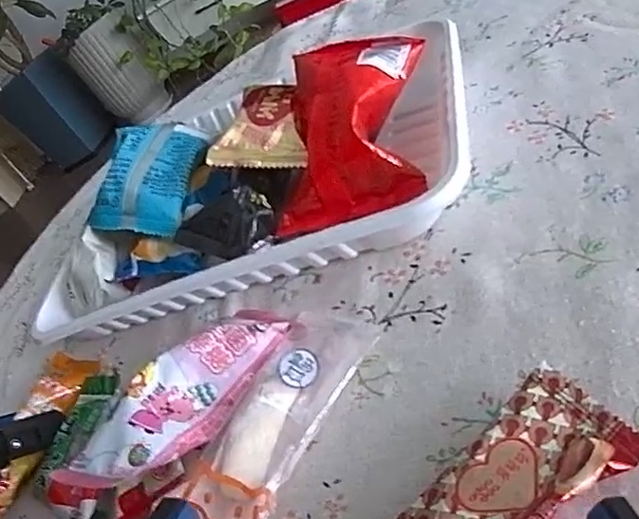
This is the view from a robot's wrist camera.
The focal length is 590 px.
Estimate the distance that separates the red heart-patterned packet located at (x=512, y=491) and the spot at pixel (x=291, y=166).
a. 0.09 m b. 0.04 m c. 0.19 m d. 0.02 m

c

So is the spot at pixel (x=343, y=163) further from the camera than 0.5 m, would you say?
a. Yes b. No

b

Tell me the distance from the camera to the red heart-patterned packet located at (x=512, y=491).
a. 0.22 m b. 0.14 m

b

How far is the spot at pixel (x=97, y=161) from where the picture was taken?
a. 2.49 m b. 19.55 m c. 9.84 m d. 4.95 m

a

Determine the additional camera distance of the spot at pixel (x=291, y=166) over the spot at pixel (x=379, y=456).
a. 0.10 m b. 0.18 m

a

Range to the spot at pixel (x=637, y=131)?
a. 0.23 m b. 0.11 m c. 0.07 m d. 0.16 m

a

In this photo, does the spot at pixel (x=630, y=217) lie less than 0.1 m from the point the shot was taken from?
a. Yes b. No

b

